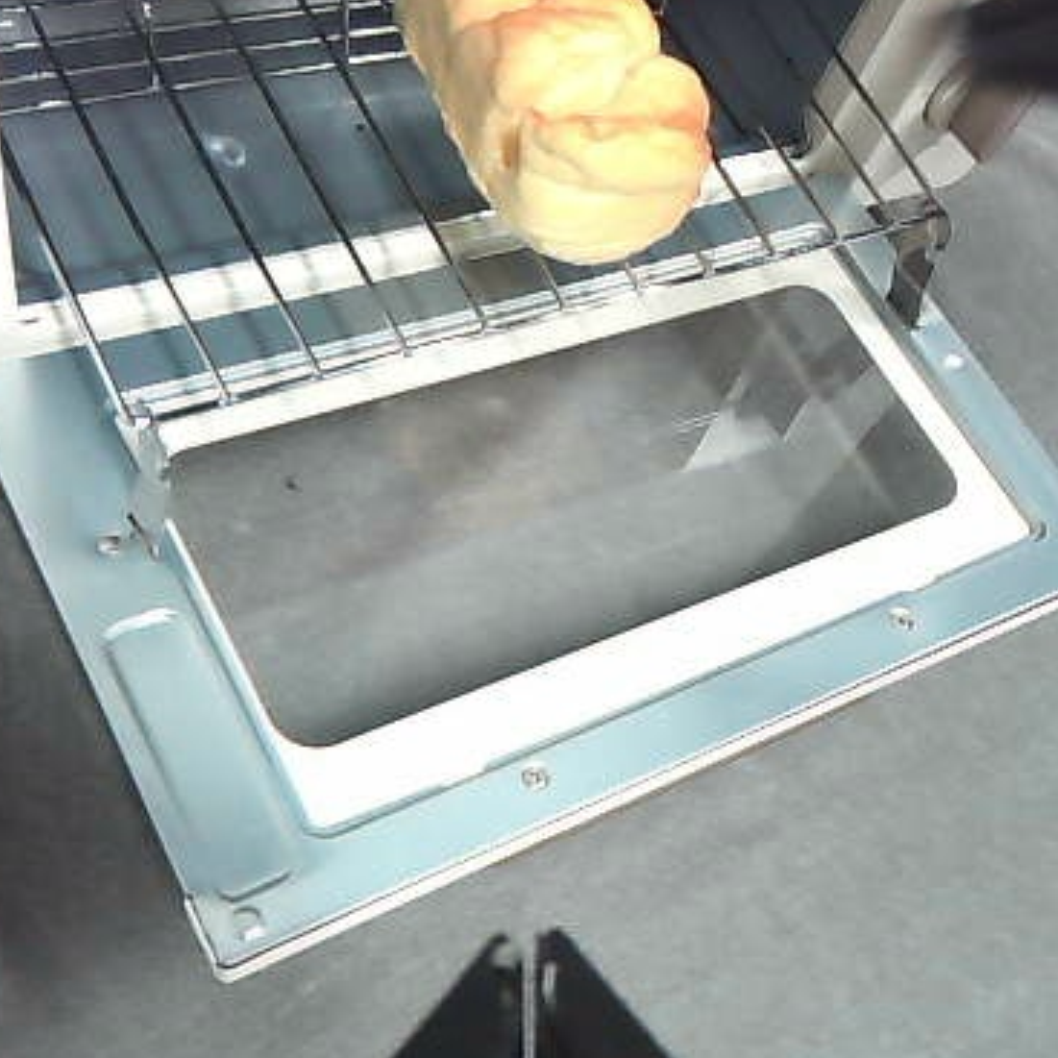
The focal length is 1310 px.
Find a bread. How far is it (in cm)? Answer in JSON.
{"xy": [563, 79], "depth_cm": 30.4}
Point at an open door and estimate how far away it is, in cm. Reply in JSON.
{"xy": [624, 742], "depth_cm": 32.1}
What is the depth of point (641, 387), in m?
0.430
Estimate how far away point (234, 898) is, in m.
0.276
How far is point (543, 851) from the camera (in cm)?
34.8
